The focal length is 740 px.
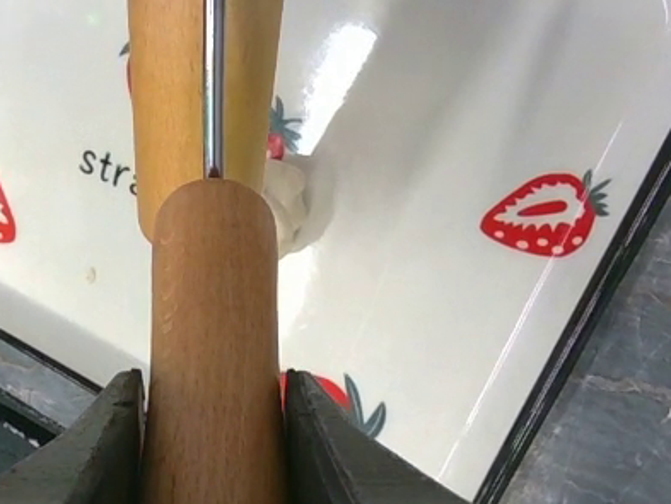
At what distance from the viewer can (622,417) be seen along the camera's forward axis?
11.49 inches

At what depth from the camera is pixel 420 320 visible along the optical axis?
0.306 meters

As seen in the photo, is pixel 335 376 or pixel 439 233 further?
pixel 335 376

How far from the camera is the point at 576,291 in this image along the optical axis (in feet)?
0.938

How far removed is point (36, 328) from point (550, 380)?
25.2cm

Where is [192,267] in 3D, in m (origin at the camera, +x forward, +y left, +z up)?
(0.141, 0.028, -0.003)

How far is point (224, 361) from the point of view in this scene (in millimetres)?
128

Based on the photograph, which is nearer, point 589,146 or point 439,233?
point 589,146

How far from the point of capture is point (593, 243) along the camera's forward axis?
11.09 inches

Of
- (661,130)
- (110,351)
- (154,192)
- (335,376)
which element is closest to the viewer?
(154,192)

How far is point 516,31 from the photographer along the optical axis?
0.914ft

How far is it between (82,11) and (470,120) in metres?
0.181

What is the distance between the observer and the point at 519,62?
28.0cm

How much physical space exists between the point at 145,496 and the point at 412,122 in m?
0.211

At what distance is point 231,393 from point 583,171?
0.636 feet

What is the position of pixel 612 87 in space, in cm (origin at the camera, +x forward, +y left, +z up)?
(27.2, -9.2, 5.5)

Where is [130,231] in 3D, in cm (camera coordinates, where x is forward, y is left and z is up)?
(34.2, 9.8, 1.0)

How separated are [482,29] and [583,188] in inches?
2.66

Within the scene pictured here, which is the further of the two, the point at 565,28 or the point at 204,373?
the point at 565,28

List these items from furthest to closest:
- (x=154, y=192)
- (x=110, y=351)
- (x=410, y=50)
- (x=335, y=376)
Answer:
(x=110, y=351), (x=335, y=376), (x=410, y=50), (x=154, y=192)

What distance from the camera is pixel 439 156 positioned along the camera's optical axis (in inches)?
11.57

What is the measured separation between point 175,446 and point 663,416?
0.226 metres

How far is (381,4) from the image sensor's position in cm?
29.1
